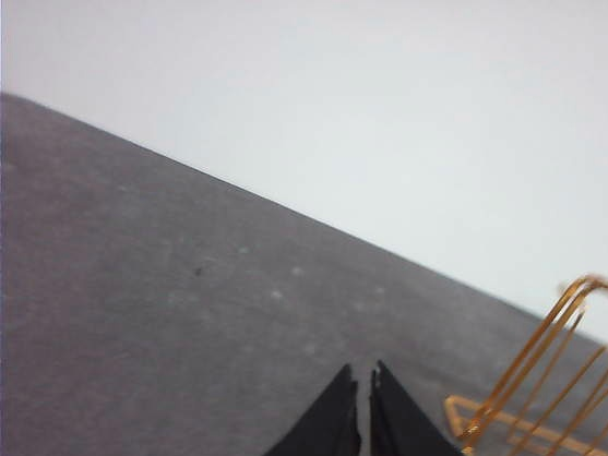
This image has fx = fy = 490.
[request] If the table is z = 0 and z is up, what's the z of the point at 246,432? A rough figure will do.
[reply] approx. 0 cm
